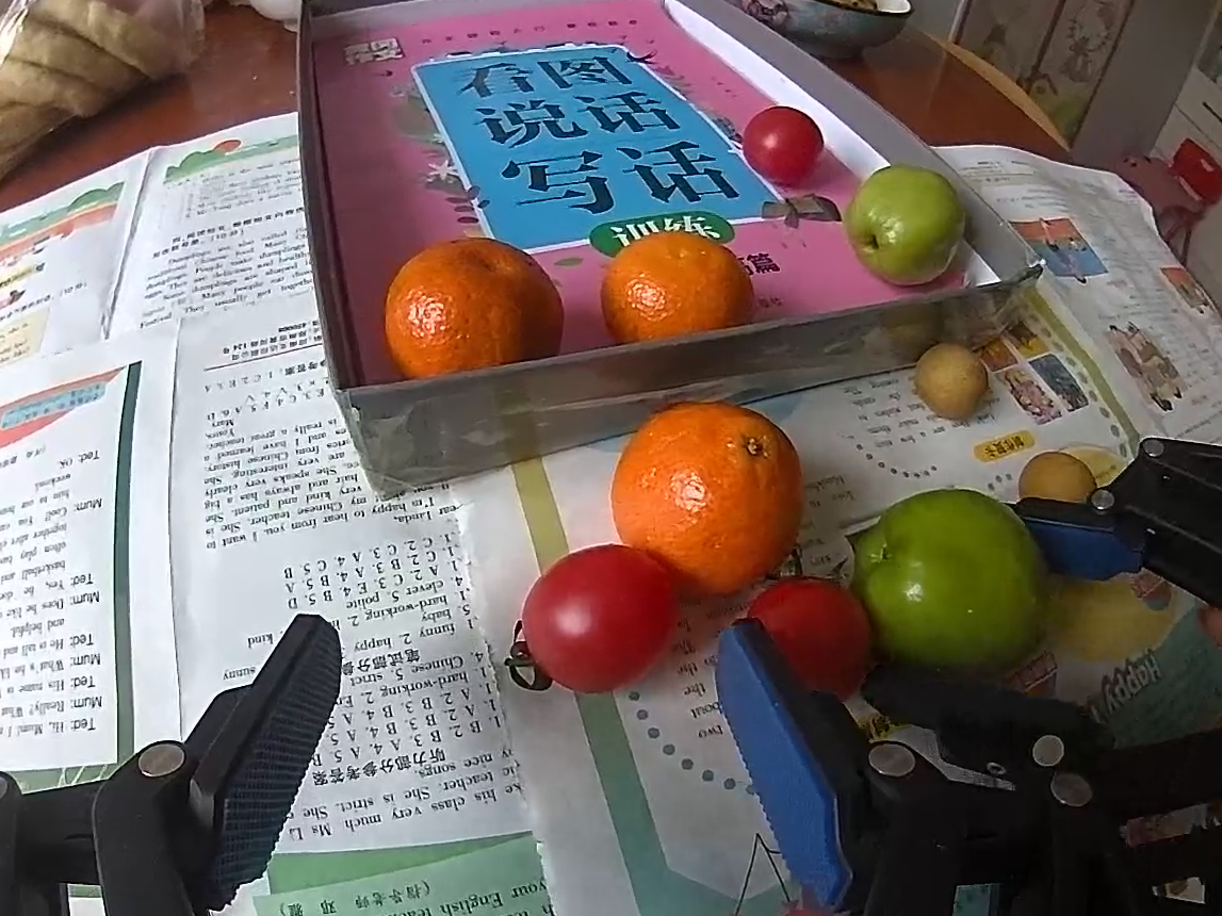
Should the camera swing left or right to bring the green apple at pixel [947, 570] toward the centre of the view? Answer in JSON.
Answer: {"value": "right"}
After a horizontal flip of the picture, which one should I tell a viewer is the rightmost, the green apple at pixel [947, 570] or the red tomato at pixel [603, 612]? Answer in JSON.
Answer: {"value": "the red tomato"}
